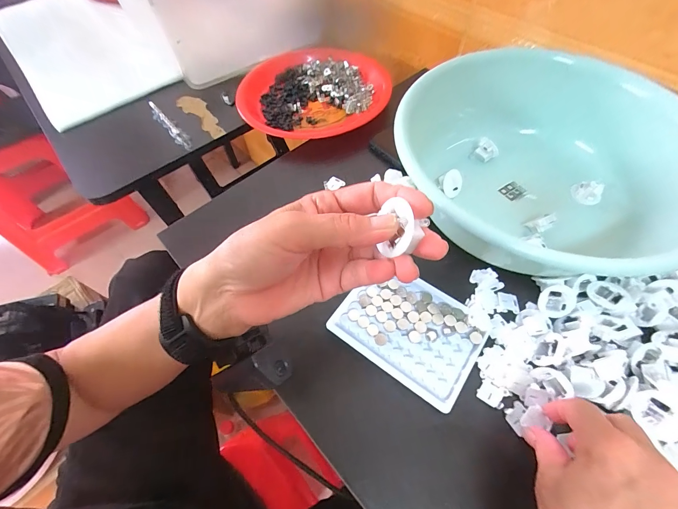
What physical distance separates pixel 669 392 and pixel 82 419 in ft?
1.568

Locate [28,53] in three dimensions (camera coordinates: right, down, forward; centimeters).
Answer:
(-74.3, -48.1, 75.2)

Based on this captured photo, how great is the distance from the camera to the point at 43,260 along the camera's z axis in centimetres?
110.8

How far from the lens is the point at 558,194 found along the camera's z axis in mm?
396

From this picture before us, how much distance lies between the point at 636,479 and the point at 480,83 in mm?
382

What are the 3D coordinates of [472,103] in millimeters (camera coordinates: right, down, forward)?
(165, -186, 389)

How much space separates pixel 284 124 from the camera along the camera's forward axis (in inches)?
18.27

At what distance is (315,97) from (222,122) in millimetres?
149

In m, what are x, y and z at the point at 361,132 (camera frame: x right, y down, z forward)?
(0.031, -0.167, 0.432)

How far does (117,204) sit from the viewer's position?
117.1 cm

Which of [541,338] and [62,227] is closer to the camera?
[541,338]

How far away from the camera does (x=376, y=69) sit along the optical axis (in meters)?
0.472

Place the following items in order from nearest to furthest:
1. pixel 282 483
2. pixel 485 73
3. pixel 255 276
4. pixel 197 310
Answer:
pixel 255 276 → pixel 197 310 → pixel 485 73 → pixel 282 483

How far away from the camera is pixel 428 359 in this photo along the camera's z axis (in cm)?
29.0

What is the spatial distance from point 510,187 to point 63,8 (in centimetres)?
95.4

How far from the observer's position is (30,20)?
697 mm

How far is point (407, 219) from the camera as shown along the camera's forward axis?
168 mm

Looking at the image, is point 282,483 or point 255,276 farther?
point 282,483

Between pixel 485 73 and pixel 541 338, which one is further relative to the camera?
pixel 485 73

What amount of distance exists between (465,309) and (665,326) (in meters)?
0.170

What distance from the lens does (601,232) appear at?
36.3cm

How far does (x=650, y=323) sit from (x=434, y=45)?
1.595 feet

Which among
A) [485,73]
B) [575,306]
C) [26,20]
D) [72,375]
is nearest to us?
[72,375]
